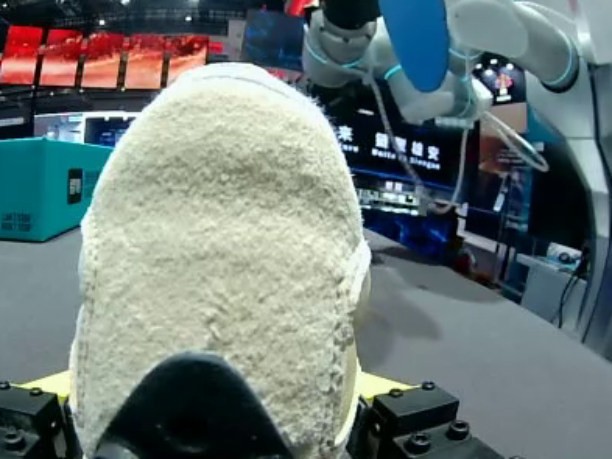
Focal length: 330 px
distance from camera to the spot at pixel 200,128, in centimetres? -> 6.0
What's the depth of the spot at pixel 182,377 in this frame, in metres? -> 0.049
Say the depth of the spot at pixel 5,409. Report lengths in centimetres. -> 4.3
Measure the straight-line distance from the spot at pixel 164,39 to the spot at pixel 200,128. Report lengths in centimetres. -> 548.8
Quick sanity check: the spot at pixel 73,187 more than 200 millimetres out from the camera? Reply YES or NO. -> YES
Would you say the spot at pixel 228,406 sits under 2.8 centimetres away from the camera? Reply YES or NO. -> NO
